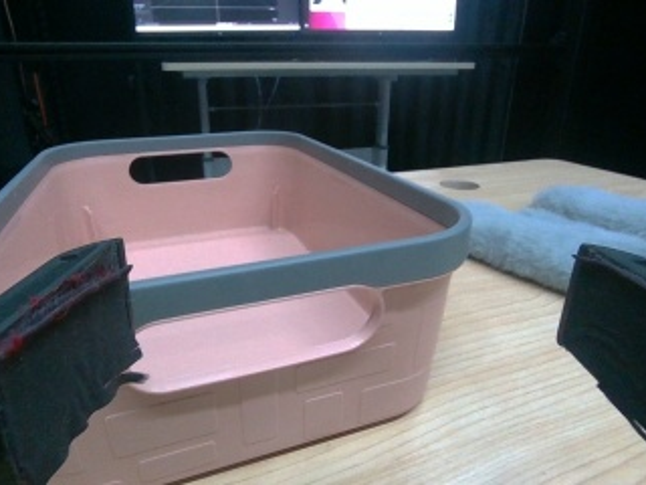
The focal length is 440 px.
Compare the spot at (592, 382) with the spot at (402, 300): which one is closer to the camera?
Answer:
spot at (402, 300)
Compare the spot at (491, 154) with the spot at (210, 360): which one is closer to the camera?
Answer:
spot at (210, 360)
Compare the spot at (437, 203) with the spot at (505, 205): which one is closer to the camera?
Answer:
spot at (437, 203)
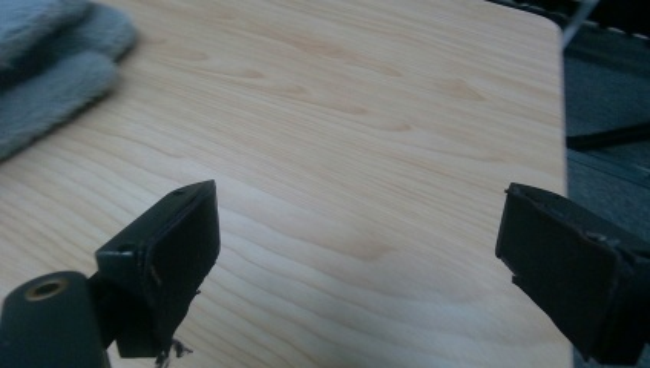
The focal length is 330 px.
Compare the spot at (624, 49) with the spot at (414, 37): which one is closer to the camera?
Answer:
spot at (414, 37)
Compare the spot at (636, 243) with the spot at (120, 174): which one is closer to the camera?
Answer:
spot at (636, 243)
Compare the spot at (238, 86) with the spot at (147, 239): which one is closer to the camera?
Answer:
spot at (147, 239)
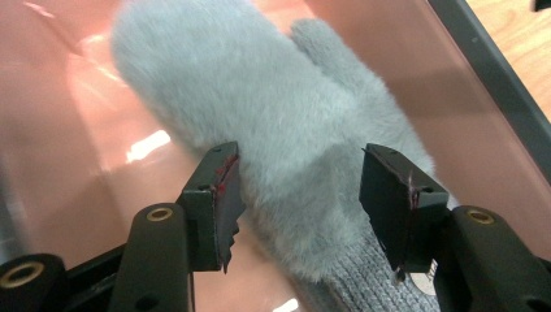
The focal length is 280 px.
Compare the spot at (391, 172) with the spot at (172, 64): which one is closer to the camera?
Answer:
spot at (391, 172)
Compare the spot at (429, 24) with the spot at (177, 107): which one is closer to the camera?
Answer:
spot at (177, 107)
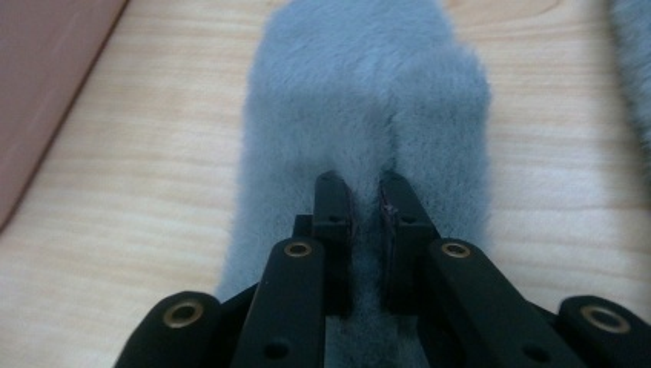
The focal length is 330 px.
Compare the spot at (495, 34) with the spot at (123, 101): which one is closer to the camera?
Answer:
spot at (495, 34)
